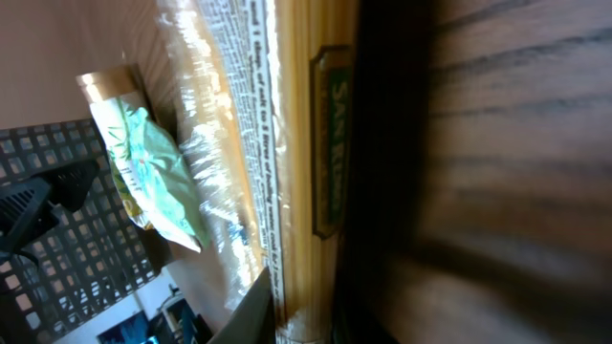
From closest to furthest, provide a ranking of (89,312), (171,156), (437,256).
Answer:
(437,256), (171,156), (89,312)

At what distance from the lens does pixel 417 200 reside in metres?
0.081

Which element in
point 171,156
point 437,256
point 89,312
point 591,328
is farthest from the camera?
point 89,312

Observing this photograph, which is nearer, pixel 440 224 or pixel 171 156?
pixel 440 224

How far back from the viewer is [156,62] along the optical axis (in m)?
0.239

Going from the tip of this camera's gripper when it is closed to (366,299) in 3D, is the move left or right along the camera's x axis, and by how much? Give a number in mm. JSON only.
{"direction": "right", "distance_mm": 24}

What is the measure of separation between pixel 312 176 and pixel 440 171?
0.107 ft

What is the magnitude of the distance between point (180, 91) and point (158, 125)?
4.8cm

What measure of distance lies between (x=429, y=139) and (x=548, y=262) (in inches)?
1.32

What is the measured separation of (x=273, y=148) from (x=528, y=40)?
0.156 ft

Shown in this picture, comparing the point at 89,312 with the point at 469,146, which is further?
the point at 89,312

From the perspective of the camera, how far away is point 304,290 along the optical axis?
0.070 meters

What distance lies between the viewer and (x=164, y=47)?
21.0 centimetres

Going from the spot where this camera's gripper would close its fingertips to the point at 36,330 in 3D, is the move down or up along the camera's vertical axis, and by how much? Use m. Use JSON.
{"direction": "down", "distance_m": 0.231}

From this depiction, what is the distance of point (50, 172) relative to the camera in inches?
15.50

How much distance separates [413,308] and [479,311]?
23mm

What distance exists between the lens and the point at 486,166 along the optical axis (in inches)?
2.50

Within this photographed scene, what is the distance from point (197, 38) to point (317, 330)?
161 mm

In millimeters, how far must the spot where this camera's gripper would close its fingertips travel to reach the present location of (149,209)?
261

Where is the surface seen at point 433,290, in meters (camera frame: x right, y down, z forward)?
(0.037, 0.034, 0.088)

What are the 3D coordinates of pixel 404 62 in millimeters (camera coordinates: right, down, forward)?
(23, -25, 70)

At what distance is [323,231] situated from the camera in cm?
6.7

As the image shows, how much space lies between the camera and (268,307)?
7.1 cm

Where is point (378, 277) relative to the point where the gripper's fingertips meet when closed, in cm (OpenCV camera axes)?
(2.6, 0.2, 1.2)

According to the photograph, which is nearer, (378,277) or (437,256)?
(437,256)

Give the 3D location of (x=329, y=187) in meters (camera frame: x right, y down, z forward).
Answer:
(0.005, 0.003, 0.064)

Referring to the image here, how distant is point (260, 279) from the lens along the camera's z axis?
0.082 metres
